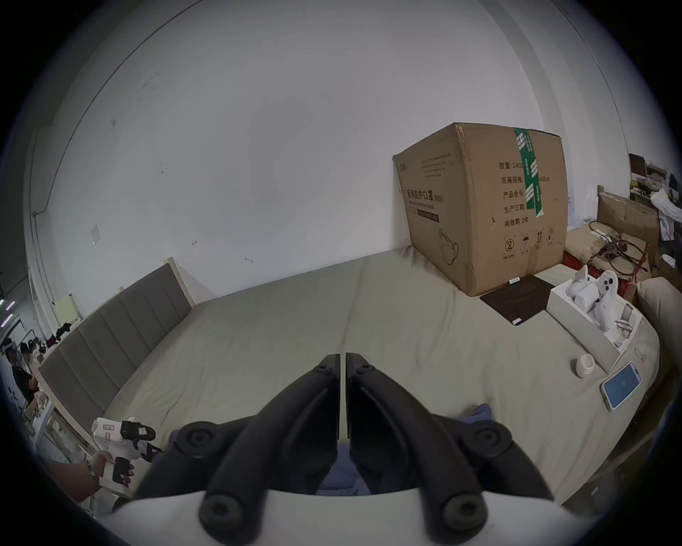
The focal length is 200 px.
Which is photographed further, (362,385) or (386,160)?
(386,160)

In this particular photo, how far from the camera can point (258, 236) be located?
41.12 inches

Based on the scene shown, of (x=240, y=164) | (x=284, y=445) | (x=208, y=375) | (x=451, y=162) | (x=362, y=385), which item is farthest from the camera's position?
(x=240, y=164)

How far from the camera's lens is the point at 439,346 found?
407mm

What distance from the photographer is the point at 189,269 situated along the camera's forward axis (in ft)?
3.618

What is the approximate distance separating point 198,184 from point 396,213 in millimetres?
1150

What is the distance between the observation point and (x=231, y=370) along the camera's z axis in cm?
50.1

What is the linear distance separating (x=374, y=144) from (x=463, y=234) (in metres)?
0.684

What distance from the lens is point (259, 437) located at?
44mm

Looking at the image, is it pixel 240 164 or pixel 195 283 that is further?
pixel 195 283

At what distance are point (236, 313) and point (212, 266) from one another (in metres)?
0.459

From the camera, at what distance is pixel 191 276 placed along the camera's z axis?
1121mm

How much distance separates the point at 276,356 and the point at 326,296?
32.2 centimetres

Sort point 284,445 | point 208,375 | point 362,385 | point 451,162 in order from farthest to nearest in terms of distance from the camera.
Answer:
point 208,375 > point 451,162 > point 362,385 > point 284,445

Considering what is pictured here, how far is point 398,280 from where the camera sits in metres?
0.743

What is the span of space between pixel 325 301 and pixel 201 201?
3.076 feet

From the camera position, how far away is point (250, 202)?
3.188 ft

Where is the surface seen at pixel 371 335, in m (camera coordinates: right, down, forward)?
(0.082, 0.165, 0.513)

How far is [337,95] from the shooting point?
2.516 feet

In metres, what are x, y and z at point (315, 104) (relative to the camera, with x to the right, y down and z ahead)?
(-0.130, -0.859, 0.785)

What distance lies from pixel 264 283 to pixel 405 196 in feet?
3.028

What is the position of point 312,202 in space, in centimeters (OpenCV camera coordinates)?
(-14.4, -36.3, 99.1)

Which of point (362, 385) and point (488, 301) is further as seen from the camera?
point (488, 301)
